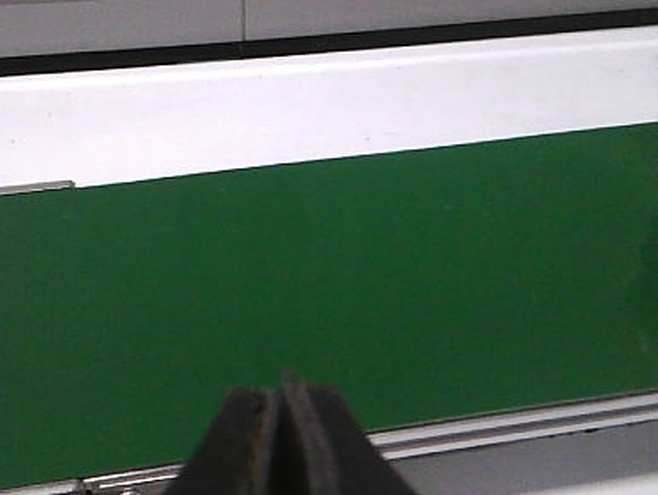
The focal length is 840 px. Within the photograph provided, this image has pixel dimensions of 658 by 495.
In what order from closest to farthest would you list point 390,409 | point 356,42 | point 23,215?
point 390,409
point 23,215
point 356,42

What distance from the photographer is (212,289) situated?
353 millimetres

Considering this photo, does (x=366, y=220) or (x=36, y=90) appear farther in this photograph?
(x=36, y=90)

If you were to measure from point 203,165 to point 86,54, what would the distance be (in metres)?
0.130

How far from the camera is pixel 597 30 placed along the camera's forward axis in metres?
0.623

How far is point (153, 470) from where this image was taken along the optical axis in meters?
0.296

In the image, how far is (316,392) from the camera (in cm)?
11.1

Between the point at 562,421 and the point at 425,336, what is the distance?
0.060 meters

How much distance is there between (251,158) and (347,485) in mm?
435

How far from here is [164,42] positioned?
1.850ft

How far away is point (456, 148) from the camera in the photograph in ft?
1.382

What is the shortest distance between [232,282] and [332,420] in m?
0.256

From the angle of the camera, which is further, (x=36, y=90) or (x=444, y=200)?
(x=36, y=90)

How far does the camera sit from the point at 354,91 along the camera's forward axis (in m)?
0.561

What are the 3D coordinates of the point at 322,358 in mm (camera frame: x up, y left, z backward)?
(-44, 3, -333)

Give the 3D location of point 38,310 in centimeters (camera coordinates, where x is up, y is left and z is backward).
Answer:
(-2.6, 11.9, -34.0)

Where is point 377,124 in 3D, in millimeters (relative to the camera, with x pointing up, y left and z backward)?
(78, -30, -539)

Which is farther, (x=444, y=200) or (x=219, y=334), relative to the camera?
(x=444, y=200)

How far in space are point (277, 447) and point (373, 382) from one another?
0.734 ft

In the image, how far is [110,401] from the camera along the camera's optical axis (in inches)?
12.34

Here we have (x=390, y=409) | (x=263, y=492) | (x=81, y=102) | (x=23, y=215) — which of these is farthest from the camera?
(x=81, y=102)

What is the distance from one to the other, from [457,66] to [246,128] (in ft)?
0.518

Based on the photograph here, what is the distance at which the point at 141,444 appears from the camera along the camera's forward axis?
30.2 centimetres
